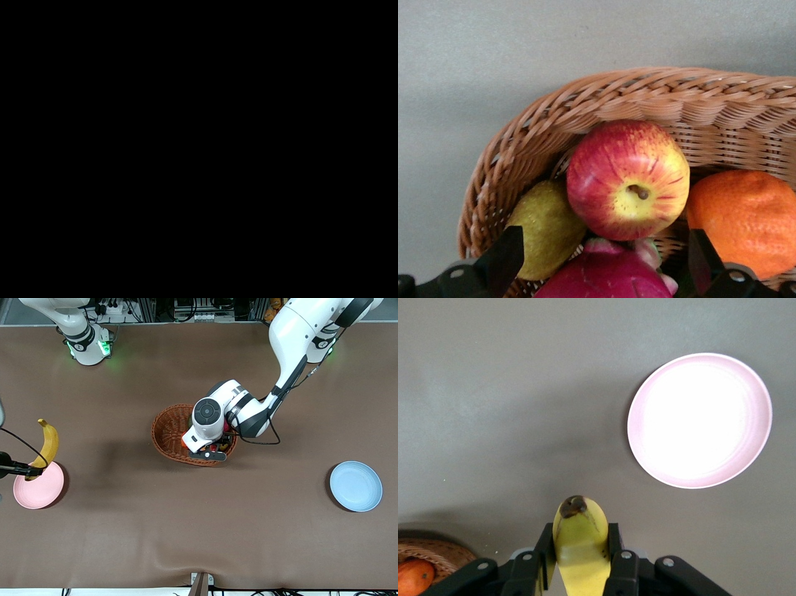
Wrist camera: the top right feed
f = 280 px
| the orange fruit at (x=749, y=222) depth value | 16.4 centimetres |
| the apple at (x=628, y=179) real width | 6.8 centimetres |
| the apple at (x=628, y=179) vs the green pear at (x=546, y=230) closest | The apple |
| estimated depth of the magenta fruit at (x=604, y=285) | 16.3 centimetres |
